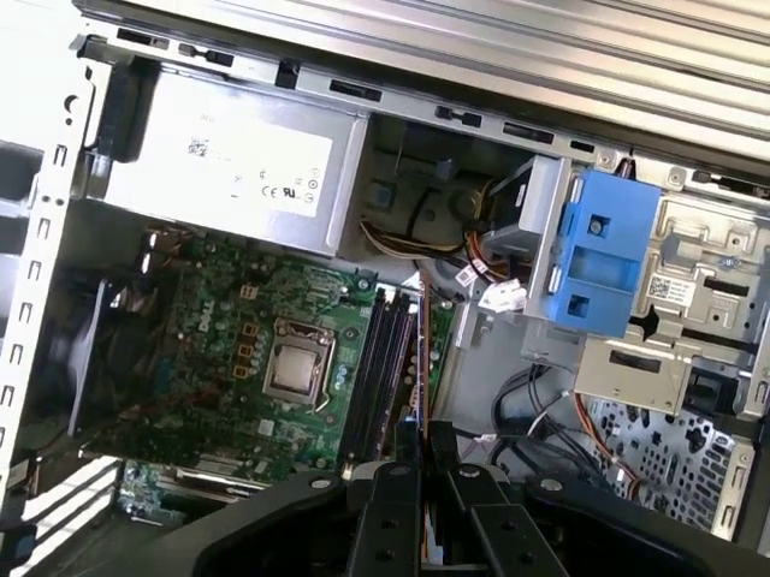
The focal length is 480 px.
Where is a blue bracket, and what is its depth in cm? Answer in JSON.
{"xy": [605, 227], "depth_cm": 24.8}
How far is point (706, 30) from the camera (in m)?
0.289
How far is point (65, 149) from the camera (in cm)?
23.8
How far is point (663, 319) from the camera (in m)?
0.255
